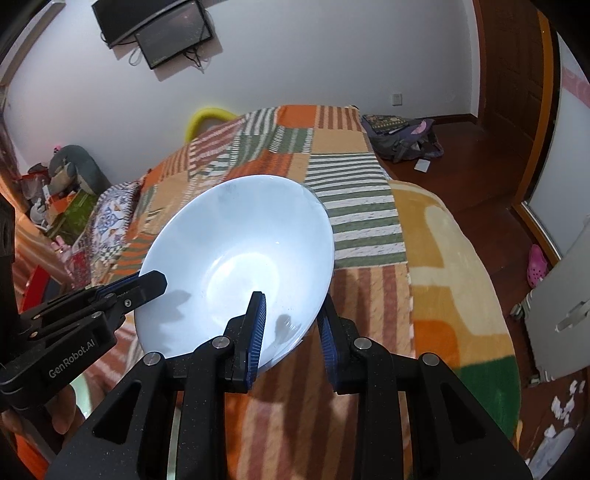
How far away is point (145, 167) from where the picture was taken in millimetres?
1297

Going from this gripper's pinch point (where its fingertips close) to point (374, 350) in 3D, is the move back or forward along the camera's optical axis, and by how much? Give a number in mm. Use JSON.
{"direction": "back", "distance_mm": 60}

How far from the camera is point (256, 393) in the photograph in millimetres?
168

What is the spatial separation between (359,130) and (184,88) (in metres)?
1.120

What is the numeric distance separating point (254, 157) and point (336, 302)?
37.9cm

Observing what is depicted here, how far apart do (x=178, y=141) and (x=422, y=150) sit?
1507 mm

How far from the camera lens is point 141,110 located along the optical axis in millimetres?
1002

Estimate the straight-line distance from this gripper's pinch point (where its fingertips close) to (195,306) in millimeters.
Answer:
77

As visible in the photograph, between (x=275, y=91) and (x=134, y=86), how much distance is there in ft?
2.887

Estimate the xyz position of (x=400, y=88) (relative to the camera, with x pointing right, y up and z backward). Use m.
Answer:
(0.769, 1.076, -1.154)

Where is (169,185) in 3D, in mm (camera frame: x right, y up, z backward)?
(-357, 179, -598)

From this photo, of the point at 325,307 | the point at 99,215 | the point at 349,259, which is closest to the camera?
the point at 325,307

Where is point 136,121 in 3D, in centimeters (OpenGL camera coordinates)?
(-96.5, 78.5, -104.4)

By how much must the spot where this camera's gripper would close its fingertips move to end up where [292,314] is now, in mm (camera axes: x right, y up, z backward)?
(1, -4, -2)

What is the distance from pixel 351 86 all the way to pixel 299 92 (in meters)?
0.340

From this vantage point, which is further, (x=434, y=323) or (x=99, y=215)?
(x=99, y=215)

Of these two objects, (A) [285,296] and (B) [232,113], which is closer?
(A) [285,296]

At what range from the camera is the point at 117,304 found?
10.6 cm

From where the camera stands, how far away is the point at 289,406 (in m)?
0.155

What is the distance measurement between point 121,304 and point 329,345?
12.3 centimetres

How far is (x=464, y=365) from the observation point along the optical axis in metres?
0.138

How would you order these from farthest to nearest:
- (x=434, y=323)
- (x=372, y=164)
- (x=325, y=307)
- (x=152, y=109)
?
(x=152, y=109) > (x=372, y=164) > (x=434, y=323) > (x=325, y=307)

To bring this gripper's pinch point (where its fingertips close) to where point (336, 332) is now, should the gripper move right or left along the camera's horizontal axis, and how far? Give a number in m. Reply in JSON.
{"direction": "right", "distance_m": 0.018}

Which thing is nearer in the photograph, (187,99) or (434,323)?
(434,323)

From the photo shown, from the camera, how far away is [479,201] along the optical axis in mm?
899

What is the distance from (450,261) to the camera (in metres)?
0.206

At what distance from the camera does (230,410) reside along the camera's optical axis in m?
0.162
